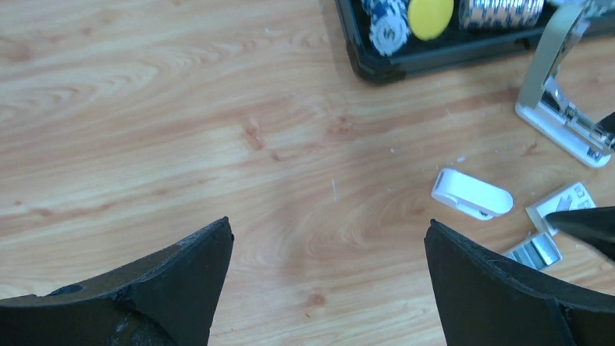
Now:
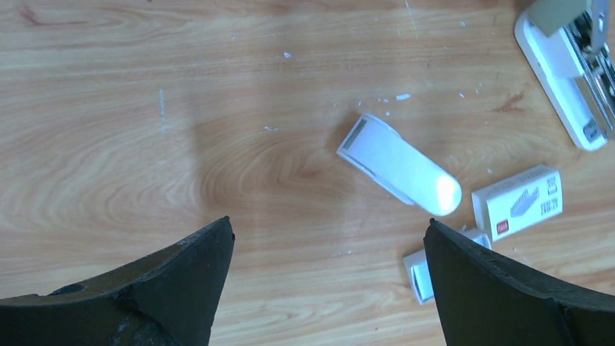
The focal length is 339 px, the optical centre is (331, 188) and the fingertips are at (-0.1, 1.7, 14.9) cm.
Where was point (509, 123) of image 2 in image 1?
[534, 161]
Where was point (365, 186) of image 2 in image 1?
[453, 214]
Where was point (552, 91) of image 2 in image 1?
[554, 137]
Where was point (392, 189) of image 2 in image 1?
[471, 210]
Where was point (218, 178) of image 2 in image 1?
[366, 221]
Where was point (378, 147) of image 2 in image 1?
[455, 183]
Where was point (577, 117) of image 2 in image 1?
[580, 148]
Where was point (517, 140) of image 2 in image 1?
[544, 170]
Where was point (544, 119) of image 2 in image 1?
[557, 155]
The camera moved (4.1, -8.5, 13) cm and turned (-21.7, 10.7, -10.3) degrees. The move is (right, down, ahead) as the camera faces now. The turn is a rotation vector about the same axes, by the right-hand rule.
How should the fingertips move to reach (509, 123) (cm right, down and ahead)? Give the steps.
In image 1: (534, 161)
Lens distortion: small
Without the rotation = (534, 161) rotated by (21.7, -10.7, 10.3) degrees = (481, 64)
Parallax in y = 64 − 123 = -59 px
Pixels from centre = 64 − 188 = -124 px
Depth = (focal length × move down − pixels from centre × move ahead) ÷ parallax = (339 × (-8.5) − (-124) × 13) ÷ (-59) = (-2881.5 − (-1612)) ÷ (-59) = -1269.5 ÷ (-59) = 21.5 cm
Right of the camera = (x − centre x) × depth ÷ focal length = (509 − 331) × 21.5 ÷ 339 = 11.3 cm
Down from the camera = (y − centre y) × depth ÷ focal length = (123 − 188) × 21.5 ÷ 339 = -4.1 cm
Offset = (right, down, depth) − fingertips = (11.3, -4.1, 21.5) − (-0.1, 1.7, 14.9) = (11.4, -5.8, 6.6) cm
Would the fingertips close on that exact spot? no
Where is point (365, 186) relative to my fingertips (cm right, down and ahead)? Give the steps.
In image 1: (453, 214)
Lens distortion: small
Without the rotation = (453, 214) rotated by (21.7, -10.7, 10.3) degrees = (393, 101)
Parallax in y = 101 − 186 = -85 px
Pixels from centre = 101 − 188 = -87 px
Depth = (focal length × move down − pixels from centre × move ahead) ÷ parallax = (339 × (-8.5) − (-87) × 13) ÷ (-85) = (-2881.5 − (-1131)) ÷ (-85) = -1750.5 ÷ (-85) = 20.6 cm
Right of the camera = (x − centre x) × depth ÷ focal length = (365 − 331) × 20.6 ÷ 339 = 2.1 cm
Down from the camera = (y − centre y) × depth ÷ focal length = (186 − 188) × 20.6 ÷ 339 = -0.1 cm
Offset = (right, down, depth) − fingertips = (2.1, -0.1, 20.6) − (-0.1, 1.7, 14.9) = (2.2, -1.8, 5.7) cm
Would the fingertips close on that exact spot? no
